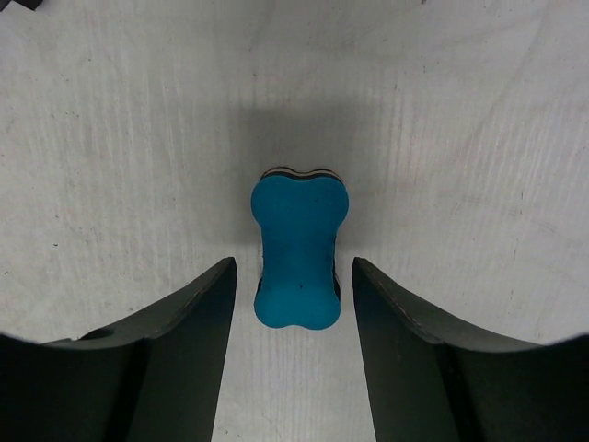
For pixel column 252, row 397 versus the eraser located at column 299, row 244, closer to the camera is the eraser located at column 299, row 244.
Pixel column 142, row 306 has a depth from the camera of 0.196 metres.
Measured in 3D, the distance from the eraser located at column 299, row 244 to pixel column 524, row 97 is 0.115 metres.
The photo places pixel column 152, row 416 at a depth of 0.070 metres.
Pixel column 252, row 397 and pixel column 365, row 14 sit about 0.209 metres from each other.
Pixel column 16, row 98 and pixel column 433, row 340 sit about 0.196 metres from each other.
